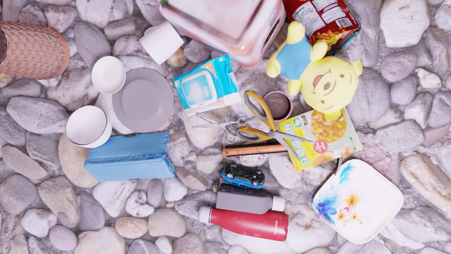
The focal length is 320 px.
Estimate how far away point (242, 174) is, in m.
0.840
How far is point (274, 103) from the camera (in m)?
0.763
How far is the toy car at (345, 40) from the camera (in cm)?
79.8
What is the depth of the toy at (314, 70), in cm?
74.1
